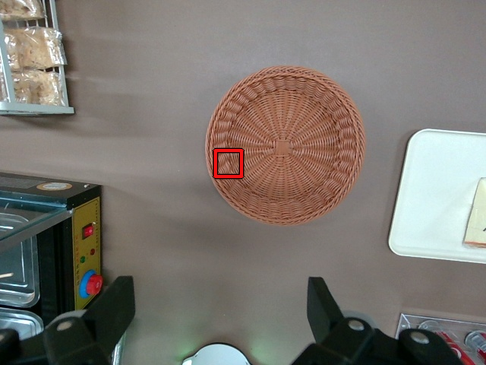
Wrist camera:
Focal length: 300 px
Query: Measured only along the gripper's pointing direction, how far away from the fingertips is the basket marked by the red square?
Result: 44.2 centimeters along the approach axis.
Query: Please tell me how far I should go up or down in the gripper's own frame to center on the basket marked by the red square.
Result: You need 2.7 centimeters up.
